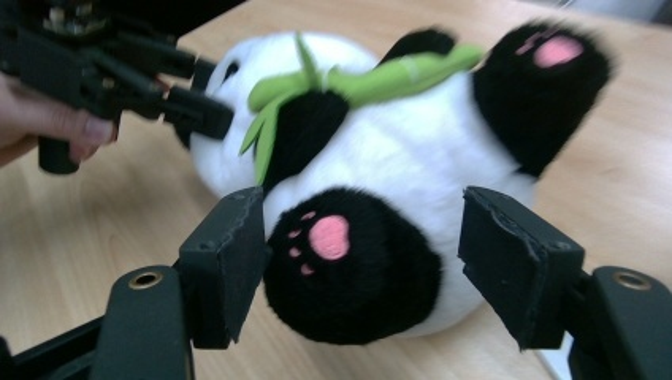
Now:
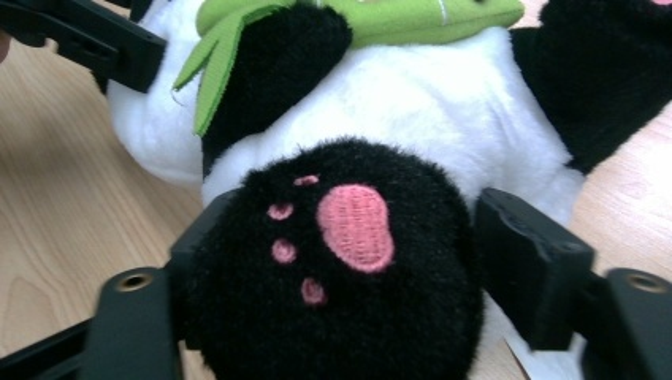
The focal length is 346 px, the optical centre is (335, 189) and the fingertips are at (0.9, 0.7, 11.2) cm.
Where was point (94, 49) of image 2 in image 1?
[189, 117]
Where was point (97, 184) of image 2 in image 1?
[181, 210]
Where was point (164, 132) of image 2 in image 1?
[234, 169]
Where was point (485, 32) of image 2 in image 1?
[452, 76]
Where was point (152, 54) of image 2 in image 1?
[227, 115]
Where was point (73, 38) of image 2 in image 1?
[176, 112]
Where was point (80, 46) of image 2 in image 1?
[181, 116]
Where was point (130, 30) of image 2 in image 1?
[210, 105]
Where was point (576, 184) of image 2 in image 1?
[528, 184]
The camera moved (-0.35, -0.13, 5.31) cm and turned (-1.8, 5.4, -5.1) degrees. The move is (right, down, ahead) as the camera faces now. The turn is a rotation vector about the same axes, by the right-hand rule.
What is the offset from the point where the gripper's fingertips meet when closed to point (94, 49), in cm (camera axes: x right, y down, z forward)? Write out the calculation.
Match in image 1: (189, 117)
Lens distortion: small
With the camera's turn undone = (189, 117) rotated by (1.8, -5.4, 5.1) degrees = (156, 87)
Disparity in x = 156 − 94 = 62 px
Pixels from centre = 156 − 335 = -179 px
Depth = (focal length × move right − pixels from centre × move ahead) / disparity = (346 × (-0.35) − (-179) × 5.31) / 62 = (-121.1 − (-950.49)) / 62 = 829.39 / 62 = 13.4 cm
Right of the camera = (x − centre x) × depth / focal length = (94 − 335) × 13.4 / 346 = -9.3 cm
Down from the camera = (y − centre y) × depth / focal length = (49 − 189) × 13.4 / 346 = -5.4 cm
Offset = (right, down, depth) − fingertips = (-9.3, -5.4, 13.4) − (0.9, 0.7, 11.2) = (-10.2, -6.1, 2.2) cm
If I closed now, would that point be between the fingertips? no
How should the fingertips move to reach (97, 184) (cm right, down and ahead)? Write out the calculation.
Match in image 1: (181, 210)
Lens distortion: small
With the camera's turn undone = (181, 210) rotated by (1.8, -5.4, 5.1) degrees = (139, 184)
Disparity in x = 139 − 97 = 42 px
Pixels from centre = 139 − 335 = -196 px
Depth = (focal length × move right − pixels from centre × move ahead) / disparity = (346 × (-0.35) − (-196) × 5.31) / 42 = (-121.1 − (-1040.76)) / 42 = 919.66 / 42 = 21.9 cm
Right of the camera = (x − centre x) × depth / focal length = (97 − 335) × 21.9 / 346 = -15.1 cm
Down from the camera = (y − centre y) × depth / focal length = (184 − 189) × 21.9 / 346 = -0.3 cm
Offset = (right, down, depth) − fingertips = (-15.1, -0.3, 21.9) − (0.9, 0.7, 11.2) = (-16.0, -1.0, 10.7) cm
If I closed now, would that point be between the fingertips? no
